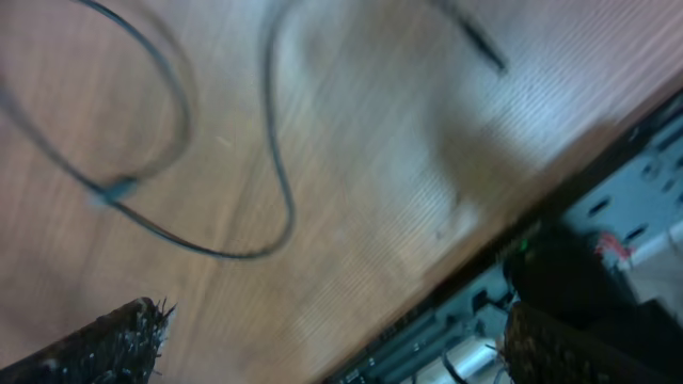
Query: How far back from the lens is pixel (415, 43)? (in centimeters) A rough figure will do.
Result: 21 cm from the camera.
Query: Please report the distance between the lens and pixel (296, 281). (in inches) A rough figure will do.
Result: The camera is 13 in from pixel (296, 281).
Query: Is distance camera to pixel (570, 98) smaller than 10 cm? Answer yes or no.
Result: No
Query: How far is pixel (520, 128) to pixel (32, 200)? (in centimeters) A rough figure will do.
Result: About 40 cm apart.
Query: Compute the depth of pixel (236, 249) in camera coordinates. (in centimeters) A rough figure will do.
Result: I'd estimate 32 cm.
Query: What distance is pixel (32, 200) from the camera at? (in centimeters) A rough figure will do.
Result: 30 cm from the camera.
